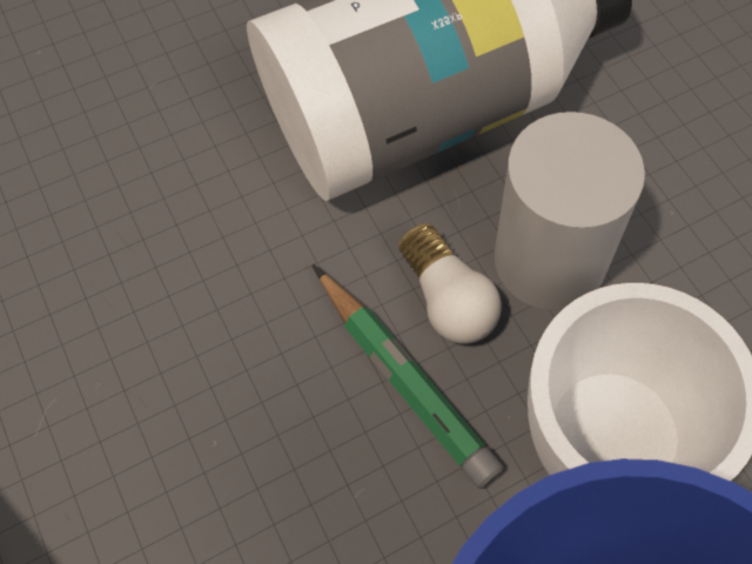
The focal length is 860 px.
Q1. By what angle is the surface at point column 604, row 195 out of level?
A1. 0 degrees.

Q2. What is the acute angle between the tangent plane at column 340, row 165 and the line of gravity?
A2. 12 degrees.

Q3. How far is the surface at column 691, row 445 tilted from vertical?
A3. 13 degrees.

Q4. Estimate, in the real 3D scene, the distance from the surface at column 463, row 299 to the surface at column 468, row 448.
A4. 0.043 m.

